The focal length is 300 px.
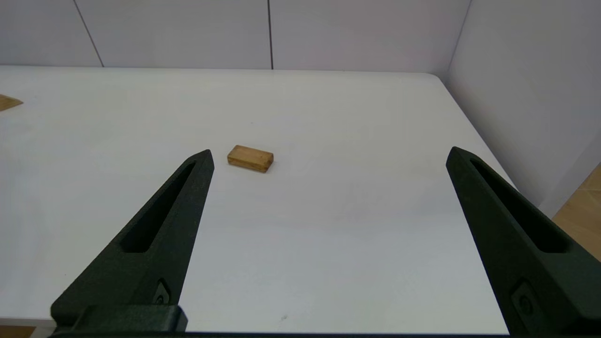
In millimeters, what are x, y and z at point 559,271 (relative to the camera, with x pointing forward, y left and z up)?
(69, -59, -23)

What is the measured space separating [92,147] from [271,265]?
1.141 ft

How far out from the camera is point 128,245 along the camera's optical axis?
7.8 cm

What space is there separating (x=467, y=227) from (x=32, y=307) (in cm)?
42.4

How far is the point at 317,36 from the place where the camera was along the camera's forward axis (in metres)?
0.605

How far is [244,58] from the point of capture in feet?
2.101

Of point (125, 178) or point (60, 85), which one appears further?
point (60, 85)

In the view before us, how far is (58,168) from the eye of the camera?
411 millimetres

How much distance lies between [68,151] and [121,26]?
1.022 feet

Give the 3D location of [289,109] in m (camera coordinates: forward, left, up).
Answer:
(0.537, 0.022, 0.109)

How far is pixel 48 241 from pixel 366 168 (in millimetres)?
374

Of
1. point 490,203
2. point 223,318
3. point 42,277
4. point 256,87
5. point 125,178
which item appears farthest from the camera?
point 256,87

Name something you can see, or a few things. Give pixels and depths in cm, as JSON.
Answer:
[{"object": "rectangular block", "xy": [250, 158], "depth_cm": 39.8}, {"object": "triangular block", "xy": [8, 101], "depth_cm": 55.3}]

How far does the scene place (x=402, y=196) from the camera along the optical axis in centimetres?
36.8

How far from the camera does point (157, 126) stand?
496 mm

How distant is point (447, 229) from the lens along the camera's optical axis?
0.329 metres

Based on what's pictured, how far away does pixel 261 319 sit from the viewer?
25.3cm
